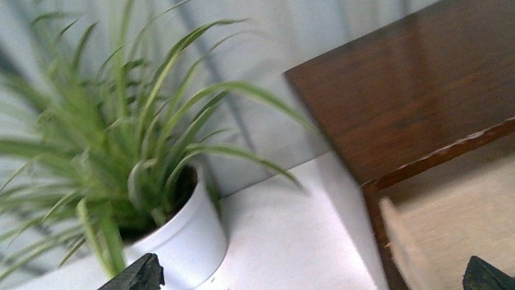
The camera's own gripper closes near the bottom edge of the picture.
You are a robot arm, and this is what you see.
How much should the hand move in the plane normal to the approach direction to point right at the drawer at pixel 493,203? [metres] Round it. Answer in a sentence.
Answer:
The sideways and vertical offset from the gripper's axis to the drawer at pixel 493,203 is 0.17 m to the right and 0.08 m down.
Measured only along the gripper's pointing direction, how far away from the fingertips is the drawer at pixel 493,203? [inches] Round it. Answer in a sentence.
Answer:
The forward distance from the fingertips along the tool axis to the drawer at pixel 493,203 is 7 in.
